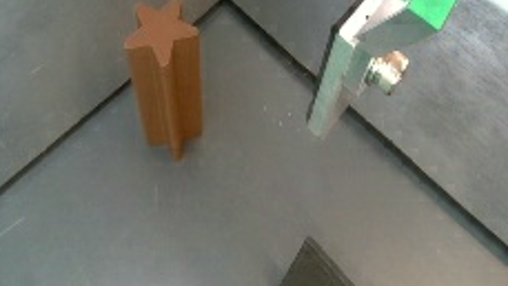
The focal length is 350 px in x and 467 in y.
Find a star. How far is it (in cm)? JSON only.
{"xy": [167, 80], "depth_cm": 24.8}
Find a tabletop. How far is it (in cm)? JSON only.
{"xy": [74, 256], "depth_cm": 27.9}
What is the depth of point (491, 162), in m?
0.278
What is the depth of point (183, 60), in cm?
26.5
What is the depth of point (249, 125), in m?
0.337
